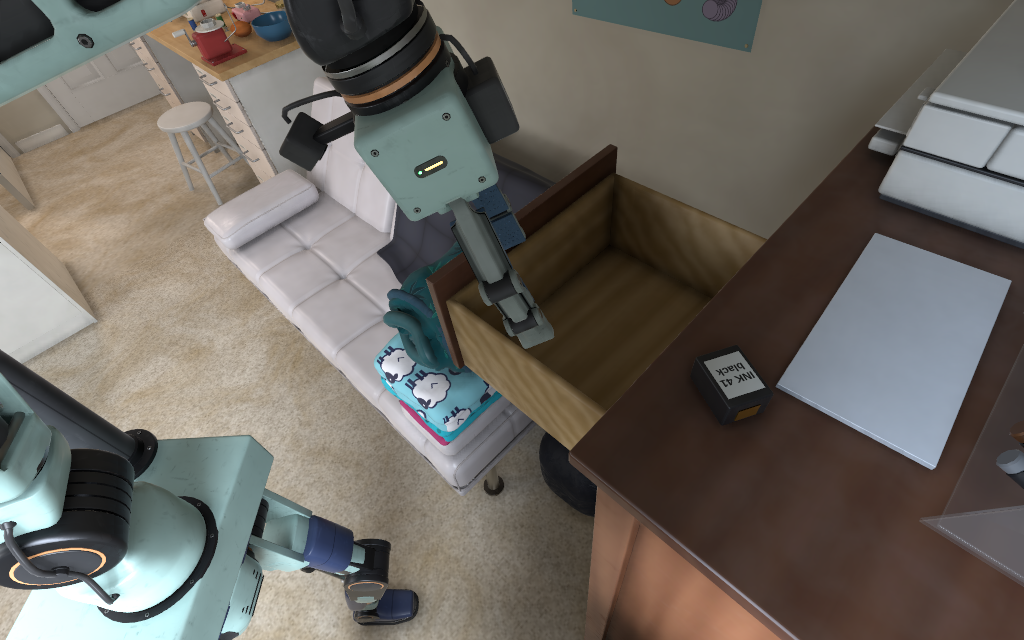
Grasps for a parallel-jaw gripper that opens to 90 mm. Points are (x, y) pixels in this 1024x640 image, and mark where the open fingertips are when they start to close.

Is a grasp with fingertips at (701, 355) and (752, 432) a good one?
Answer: Yes

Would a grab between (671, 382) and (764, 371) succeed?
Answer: Yes

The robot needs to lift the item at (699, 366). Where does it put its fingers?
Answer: [[704, 351], [781, 421]]

